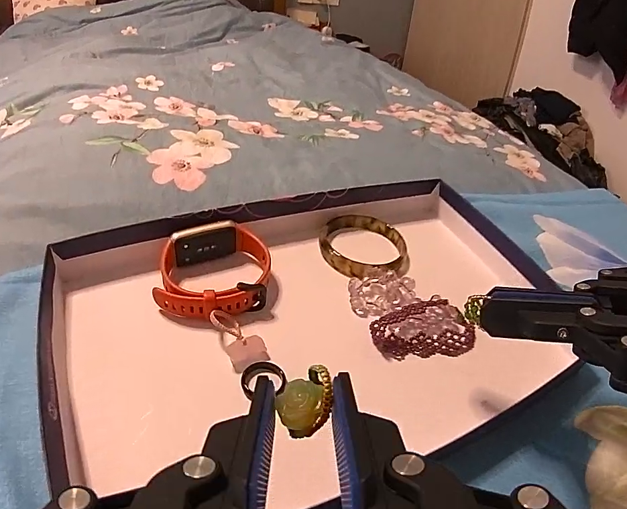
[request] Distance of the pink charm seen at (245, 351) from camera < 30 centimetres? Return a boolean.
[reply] True
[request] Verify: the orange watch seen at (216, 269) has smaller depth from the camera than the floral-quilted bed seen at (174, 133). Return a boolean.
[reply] True
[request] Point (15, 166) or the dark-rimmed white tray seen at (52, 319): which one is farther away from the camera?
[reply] point (15, 166)
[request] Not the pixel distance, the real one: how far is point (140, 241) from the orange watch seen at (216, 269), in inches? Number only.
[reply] 2.0
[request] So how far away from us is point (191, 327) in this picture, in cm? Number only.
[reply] 21.6
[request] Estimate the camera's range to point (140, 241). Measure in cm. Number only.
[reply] 23.9
